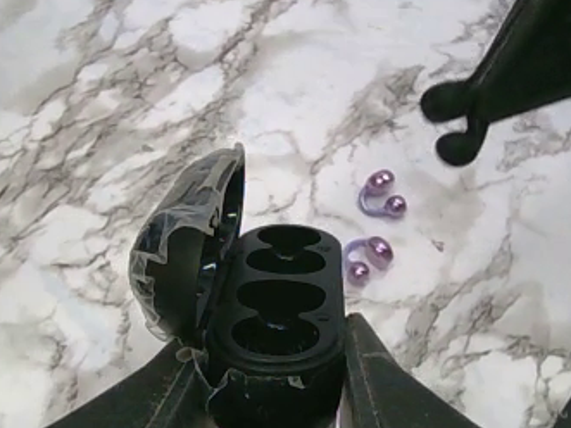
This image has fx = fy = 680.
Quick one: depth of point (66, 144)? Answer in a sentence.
It's 15.9 in away.
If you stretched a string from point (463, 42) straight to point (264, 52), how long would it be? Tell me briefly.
Around 6.0 in.
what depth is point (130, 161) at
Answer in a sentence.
Its depth is about 15.9 in.
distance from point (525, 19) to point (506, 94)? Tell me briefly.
Roughly 0.9 in.
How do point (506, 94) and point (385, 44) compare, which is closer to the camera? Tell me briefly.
Point (506, 94).
